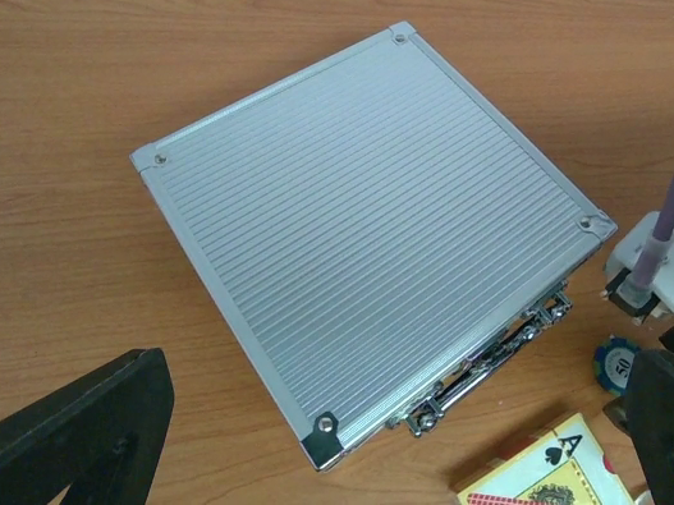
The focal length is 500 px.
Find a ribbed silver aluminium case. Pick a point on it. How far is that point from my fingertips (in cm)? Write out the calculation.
Where the fingertips would meet: at (399, 380), depth ≈ 9.5 cm
Ribbed silver aluminium case: at (367, 220), depth ≈ 27.6 cm
Forward = object depth − fingertip depth = 27.6 − 9.5 = 18.1 cm
Right of the fingertips ≈ -1.6 cm
Down from the fingertips ≈ -2.3 cm
Distance = √(forward² + right² + down²) = √(18.1² + (-1.6)² + (-2.3)²) = 18.3 cm
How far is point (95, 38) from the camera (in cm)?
39.2
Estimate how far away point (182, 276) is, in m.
0.327
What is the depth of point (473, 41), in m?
0.439
